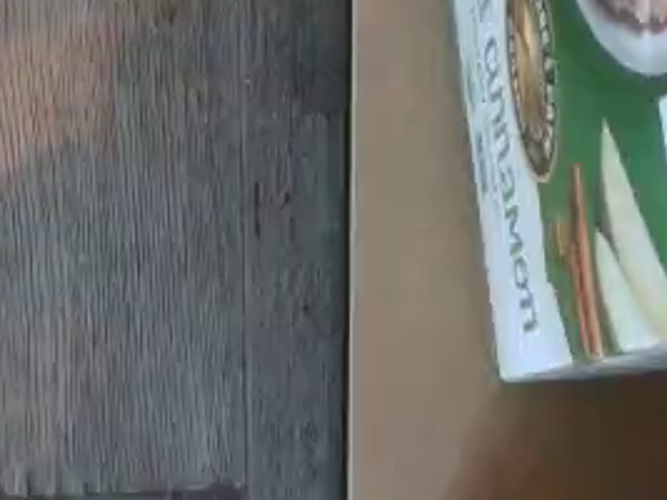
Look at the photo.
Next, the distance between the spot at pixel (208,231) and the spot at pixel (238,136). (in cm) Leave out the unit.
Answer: 3.1
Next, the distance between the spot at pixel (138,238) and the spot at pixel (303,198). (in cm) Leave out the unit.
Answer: 5.1
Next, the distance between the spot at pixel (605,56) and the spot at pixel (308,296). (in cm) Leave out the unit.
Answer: 21.5
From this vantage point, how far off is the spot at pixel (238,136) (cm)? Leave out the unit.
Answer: 46.5
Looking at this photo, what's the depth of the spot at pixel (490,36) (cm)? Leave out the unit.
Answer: 33.5
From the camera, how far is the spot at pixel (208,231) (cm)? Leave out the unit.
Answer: 46.0
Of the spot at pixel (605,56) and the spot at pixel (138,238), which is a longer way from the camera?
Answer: spot at pixel (138,238)
